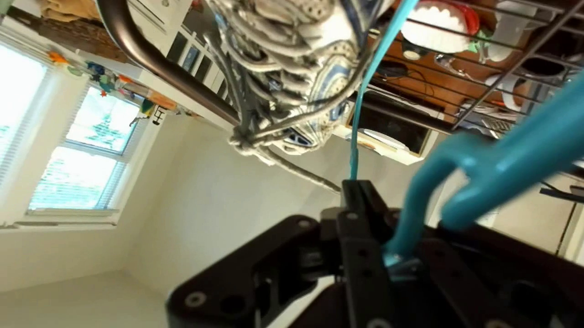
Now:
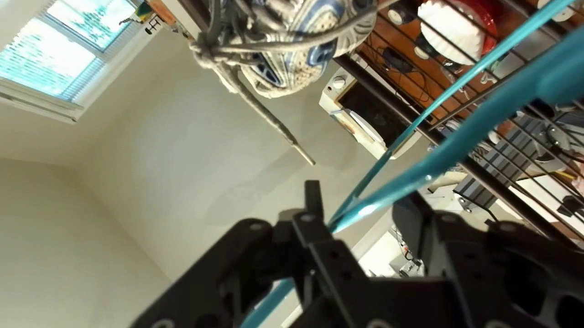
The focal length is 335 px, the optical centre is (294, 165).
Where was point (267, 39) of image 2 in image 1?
[292, 114]
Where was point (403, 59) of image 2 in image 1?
[396, 65]
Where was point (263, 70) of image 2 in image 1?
[294, 138]
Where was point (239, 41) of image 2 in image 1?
[267, 122]
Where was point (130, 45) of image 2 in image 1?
[143, 140]
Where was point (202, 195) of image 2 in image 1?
hidden
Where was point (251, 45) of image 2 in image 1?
[280, 124]
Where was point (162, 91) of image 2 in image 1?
[182, 170]
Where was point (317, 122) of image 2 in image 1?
[333, 149]
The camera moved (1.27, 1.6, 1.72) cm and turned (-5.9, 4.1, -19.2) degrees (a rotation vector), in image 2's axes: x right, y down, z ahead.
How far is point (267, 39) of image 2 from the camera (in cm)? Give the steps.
Match in image 1: (292, 114)
Lens distortion: small
Without the rotation = (292, 114) rotated by (5.9, -4.1, 19.2) degrees = (291, 77)
Parallax in y = 77 − 39 = 38 px
Pixels from centre = 77 − 165 = -88 px
Depth = (focal length × move down − pixels from centre × move ahead) ÷ parallax = (335 × 1.6 − (-88) × 1.72) ÷ 38 = (536 − (-151.36)) ÷ 38 = 687.36 ÷ 38 = 18.1 cm
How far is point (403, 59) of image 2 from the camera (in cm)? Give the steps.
Match in image 1: (396, 65)
Lens distortion: small
Without the rotation = (396, 65) rotated by (5.9, -4.1, 19.2) degrees = (406, 66)
Parallax in y = 66 − 59 = 7 px, too small to triangulate
Depth by eye ≈ 95.4 cm
